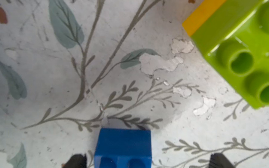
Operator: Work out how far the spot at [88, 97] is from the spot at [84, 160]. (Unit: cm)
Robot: 3.0 cm
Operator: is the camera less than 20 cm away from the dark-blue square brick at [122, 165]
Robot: yes
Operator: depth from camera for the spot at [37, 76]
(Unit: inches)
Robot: 4.4 in
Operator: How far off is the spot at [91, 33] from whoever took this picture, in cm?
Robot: 9.6 cm
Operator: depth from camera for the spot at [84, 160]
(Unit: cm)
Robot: 10.0 cm
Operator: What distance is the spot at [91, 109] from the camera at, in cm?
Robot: 11.9 cm
